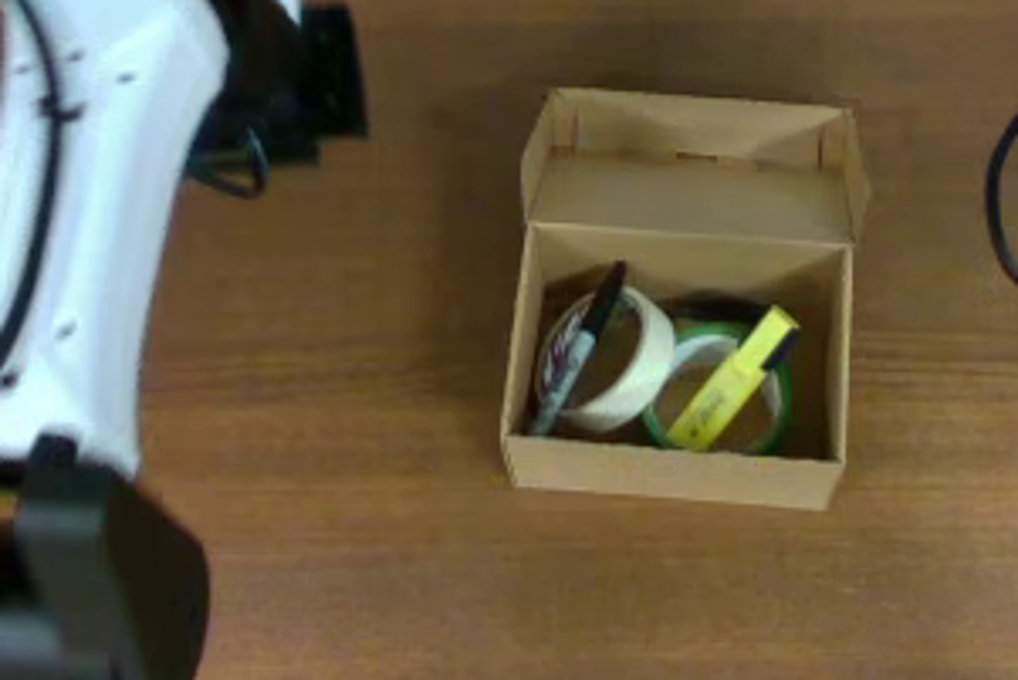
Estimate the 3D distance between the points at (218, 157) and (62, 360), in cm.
26.2
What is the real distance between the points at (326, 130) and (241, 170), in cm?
5.2
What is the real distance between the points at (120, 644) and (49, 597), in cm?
2.8
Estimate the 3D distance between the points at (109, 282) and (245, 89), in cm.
18.9
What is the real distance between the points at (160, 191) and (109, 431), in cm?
9.4
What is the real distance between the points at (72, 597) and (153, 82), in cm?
17.2
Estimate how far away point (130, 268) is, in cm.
51.1
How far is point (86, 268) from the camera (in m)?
0.491
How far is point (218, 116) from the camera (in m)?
0.691
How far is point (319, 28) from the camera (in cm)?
73.1
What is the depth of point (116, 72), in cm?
51.9
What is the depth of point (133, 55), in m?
0.522
